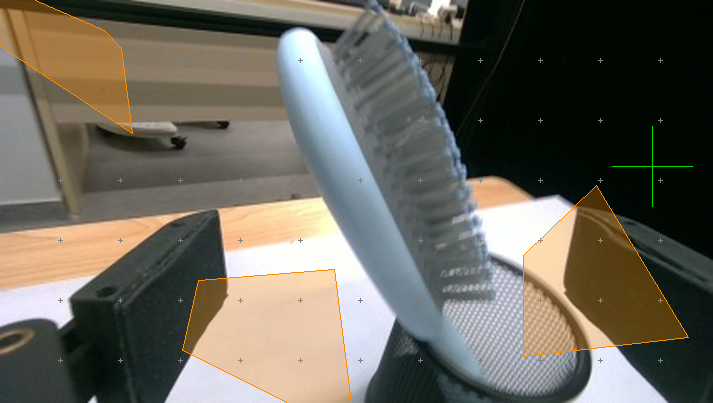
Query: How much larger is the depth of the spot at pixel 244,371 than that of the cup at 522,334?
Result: about 3.3 centimeters
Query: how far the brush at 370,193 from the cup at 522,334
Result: about 14.9 centimeters
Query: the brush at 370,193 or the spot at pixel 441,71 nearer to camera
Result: the brush at 370,193
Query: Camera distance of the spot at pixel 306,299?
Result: about 28.2 centimeters
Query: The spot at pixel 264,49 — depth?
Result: about 121.3 centimeters
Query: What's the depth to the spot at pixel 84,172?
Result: about 140.8 centimeters
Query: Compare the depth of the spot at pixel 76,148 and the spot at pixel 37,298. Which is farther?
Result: the spot at pixel 76,148
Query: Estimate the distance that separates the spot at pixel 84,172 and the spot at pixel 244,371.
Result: about 155.7 centimeters
